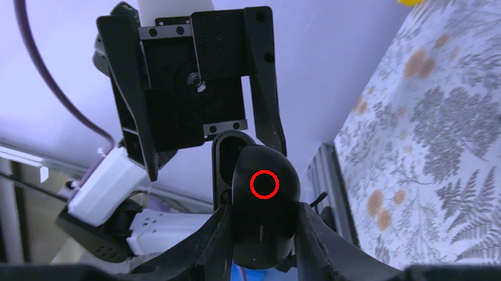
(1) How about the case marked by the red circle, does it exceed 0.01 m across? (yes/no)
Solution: yes
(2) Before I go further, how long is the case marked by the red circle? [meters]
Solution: Probably 0.05 m.
